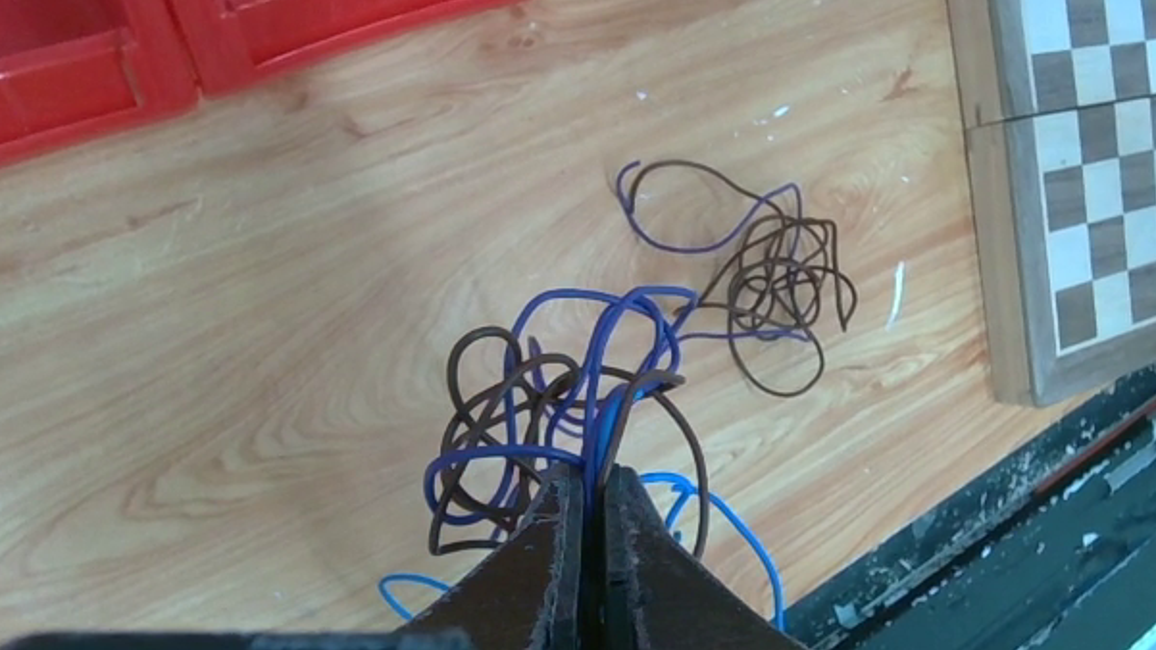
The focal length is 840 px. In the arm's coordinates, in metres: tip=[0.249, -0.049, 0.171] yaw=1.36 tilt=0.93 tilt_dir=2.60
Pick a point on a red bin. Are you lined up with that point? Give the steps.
Red bin: at (0, 74)
Going straight down, the gripper lands at: (405, 417)
Gap right in the image ≈ -0.113 m
Gap up in the image ≈ 0.091 m
Image right, in the arm's axes = (cos(yaw), sin(yaw)) = (cos(1.36), sin(1.36)) = (0.209, 0.978)
Image up, in the arm's axes = (-sin(yaw), cos(yaw)) = (-0.978, 0.209)
Move = gap right × image right + gap up × image up = -0.113 × (0.209, 0.978) + 0.091 × (-0.978, 0.209) = (-0.113, -0.091) m
New position = tip + move = (0.249, -0.049) + (-0.113, -0.091) = (0.136, -0.140) m
Distance to move = √((-0.113)² + (-0.091)²) = 0.145 m
Lined up (within 0.02 m)? 0.145 ≥ 0.02, so no
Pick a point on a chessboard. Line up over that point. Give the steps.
Chessboard: at (1128, 20)
Going straight down, the gripper lands at: (405, 417)
Gap right in the image ≈ 0.367 m
Gap up in the image ≈ 0.206 m
Image right, in the arm's axes = (cos(yaw), sin(yaw)) = (cos(1.36), sin(1.36)) = (0.209, 0.978)
Image up, in the arm's axes = (-sin(yaw), cos(yaw)) = (-0.978, 0.209)
Move = gap right × image right + gap up × image up = 0.367 × (0.209, 0.978) + 0.206 × (-0.978, 0.209) = (-0.125, 0.402) m
New position = tip + move = (0.249, -0.049) + (-0.125, 0.402) = (0.124, 0.353) m
Distance to move = √((-0.125)² + 0.402²) = 0.421 m
Lined up to begin with (within 0.02 m)? 0.421 ≥ 0.02, so no
